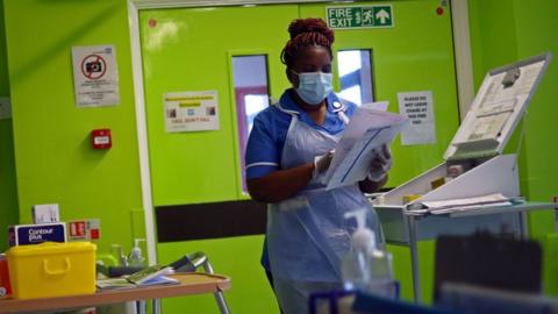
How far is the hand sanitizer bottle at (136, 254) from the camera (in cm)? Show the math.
Edges: (136, 238), (137, 266)
Physical size ≈ 12.4 cm
Apparent size = √((137 − 136)² + (266 − 238)²) = 28 px
Focal length ≈ 780 px
Depth = focal length × physical size / apparent size = 780 × 12.4 / 28 = 345.4 cm
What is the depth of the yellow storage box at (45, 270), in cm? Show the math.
Edges: (8, 273), (96, 266)
Physical size ≈ 26.2 cm
Apparent size = √((96 − 8)² + (273 − 266)²) = 88 px
Depth = focal length × physical size / apparent size = 780 × 26.2 / 88 = 232.2 cm
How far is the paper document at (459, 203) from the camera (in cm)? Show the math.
Edges: (405, 211), (513, 199)
Physical size ≈ 41.1 cm
Apparent size = √((513 − 405)² + (211 − 199)²) = 109 px
Depth = focal length × physical size / apparent size = 780 × 41.1 / 109 = 294.1 cm
